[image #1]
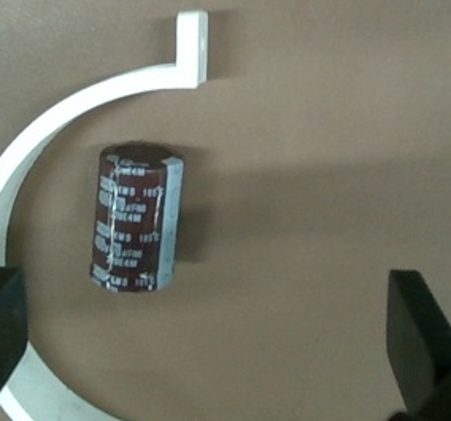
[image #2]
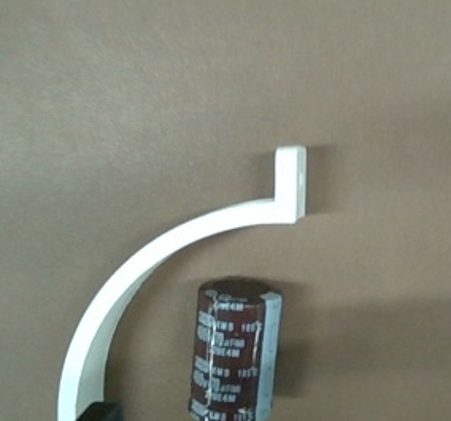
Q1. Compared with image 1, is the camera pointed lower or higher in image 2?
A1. higher

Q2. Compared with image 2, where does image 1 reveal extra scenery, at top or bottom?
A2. bottom

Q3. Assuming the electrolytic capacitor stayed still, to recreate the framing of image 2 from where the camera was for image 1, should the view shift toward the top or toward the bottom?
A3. toward the top

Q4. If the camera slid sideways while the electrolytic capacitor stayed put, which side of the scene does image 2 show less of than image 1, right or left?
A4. right

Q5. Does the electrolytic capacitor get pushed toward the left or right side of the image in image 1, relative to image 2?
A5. left

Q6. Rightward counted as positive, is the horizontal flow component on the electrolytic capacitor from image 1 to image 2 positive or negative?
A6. positive

